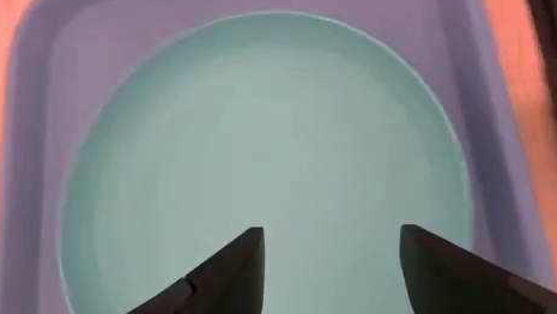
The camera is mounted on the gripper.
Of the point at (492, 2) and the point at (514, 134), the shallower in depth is the point at (514, 134).
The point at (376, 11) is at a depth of 27cm.
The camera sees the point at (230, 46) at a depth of 27cm.
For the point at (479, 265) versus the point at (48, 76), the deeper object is the point at (48, 76).
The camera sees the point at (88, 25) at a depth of 34cm.
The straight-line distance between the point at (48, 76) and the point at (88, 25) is 5cm.
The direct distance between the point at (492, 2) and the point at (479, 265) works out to 24cm.
